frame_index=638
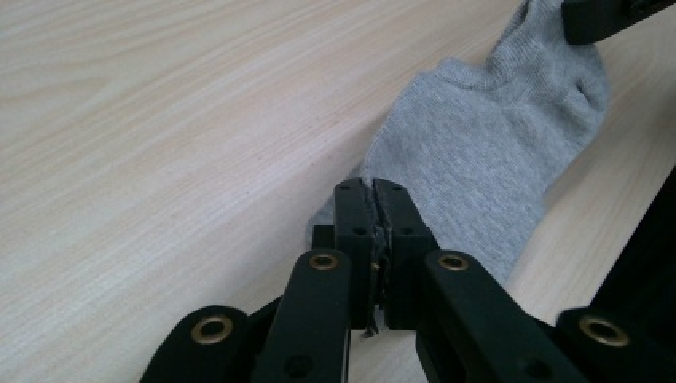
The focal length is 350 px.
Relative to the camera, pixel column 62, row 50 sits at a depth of 18.2 centimeters.
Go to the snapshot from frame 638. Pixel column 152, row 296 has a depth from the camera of 13.2 centimeters.
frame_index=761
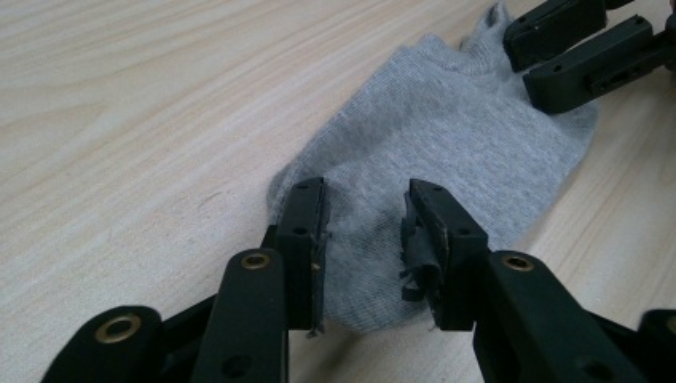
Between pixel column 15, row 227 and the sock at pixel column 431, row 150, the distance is 13.9 centimeters.
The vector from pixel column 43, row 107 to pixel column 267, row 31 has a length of 9.6 centimeters.
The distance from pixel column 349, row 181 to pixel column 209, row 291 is 5.5 centimeters.
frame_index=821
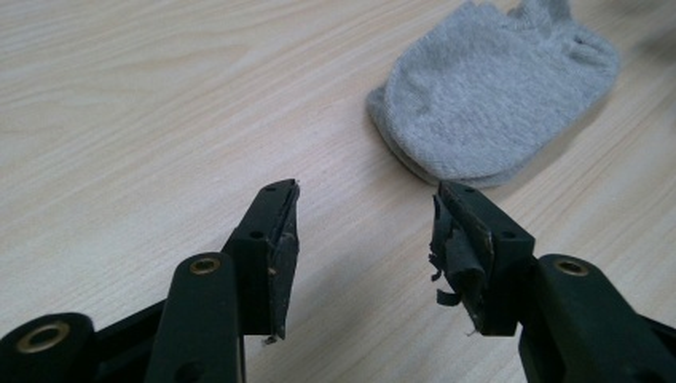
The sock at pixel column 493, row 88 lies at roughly 16.7 centimeters from the camera.
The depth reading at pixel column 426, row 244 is 13.9 centimeters.
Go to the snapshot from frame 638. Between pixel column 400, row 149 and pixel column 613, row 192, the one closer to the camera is pixel column 400, row 149.
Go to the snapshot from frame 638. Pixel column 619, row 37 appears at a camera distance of 26.2 centimeters.
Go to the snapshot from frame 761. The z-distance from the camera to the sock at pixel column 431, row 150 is 12.8 centimeters.
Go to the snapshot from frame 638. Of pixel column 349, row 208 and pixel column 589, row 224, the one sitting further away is pixel column 589, row 224.
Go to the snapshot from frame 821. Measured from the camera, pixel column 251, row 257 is 7.0 centimeters away.
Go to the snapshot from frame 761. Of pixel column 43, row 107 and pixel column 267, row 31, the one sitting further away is pixel column 267, row 31.
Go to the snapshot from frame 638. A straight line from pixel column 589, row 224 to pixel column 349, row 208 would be 15.5 centimeters long.
